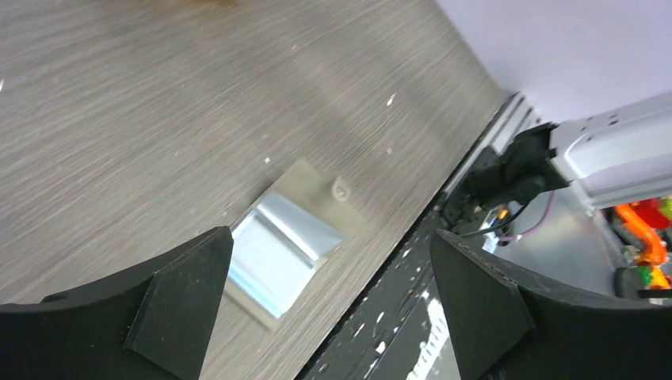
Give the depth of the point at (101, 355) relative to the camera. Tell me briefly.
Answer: The camera is separated from the point at (101, 355) by 6.6 cm.
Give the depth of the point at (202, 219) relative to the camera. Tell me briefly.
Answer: The camera is separated from the point at (202, 219) by 34.4 cm.
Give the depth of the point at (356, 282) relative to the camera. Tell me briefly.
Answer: The camera is separated from the point at (356, 282) by 41.1 cm.
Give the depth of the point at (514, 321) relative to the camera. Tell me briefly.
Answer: The camera is separated from the point at (514, 321) by 8.0 cm.
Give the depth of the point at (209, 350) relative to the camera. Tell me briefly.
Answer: The camera is separated from the point at (209, 350) by 31.5 cm.
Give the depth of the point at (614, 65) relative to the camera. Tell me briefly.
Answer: The camera is separated from the point at (614, 65) by 60.0 cm.
